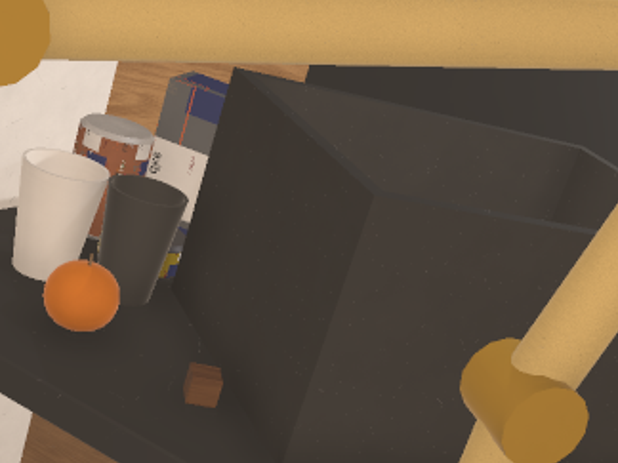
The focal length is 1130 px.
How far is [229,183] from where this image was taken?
38.54 inches

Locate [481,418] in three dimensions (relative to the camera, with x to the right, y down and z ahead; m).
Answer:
(0.115, 0.124, 0.742)

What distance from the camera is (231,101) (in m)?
1.000

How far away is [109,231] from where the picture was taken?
0.987m

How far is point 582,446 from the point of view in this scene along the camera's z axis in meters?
0.932

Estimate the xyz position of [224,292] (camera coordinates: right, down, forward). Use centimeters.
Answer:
(-7.2, 5.2, 95.8)

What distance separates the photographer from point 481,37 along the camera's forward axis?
0.629 meters

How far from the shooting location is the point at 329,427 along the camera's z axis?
82.2 centimetres

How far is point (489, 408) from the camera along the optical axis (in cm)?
72.9

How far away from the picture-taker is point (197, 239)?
3.378 ft

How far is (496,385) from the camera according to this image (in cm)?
73.0
